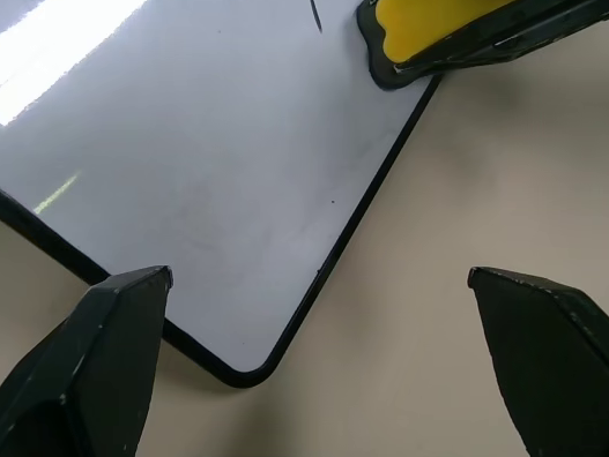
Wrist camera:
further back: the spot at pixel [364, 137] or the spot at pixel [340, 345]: spot at pixel [364, 137]
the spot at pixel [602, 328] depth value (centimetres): 7.0
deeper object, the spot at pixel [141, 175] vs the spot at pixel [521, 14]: spot at pixel [521, 14]
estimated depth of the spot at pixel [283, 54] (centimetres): 15.6
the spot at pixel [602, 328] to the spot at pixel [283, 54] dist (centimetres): 12.5
